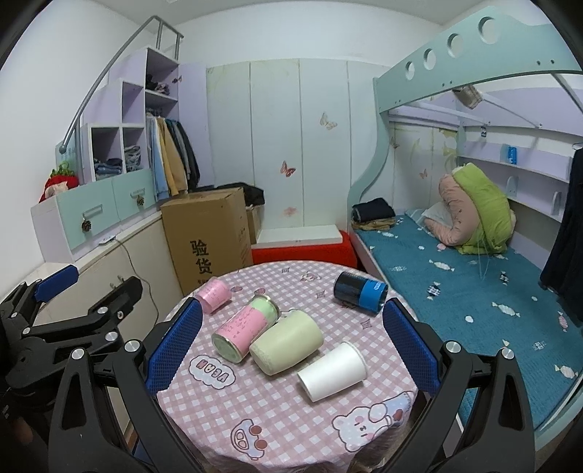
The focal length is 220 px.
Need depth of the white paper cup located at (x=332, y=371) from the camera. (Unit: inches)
About 10.6 in.
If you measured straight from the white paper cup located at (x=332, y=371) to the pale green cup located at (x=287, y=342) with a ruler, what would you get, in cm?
It's about 8.7 cm.
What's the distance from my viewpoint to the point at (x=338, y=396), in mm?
Roughly 276 mm.
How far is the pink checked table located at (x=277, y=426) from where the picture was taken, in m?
I'd say 0.233 m.
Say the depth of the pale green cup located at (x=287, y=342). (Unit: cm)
Around 32.3 cm.
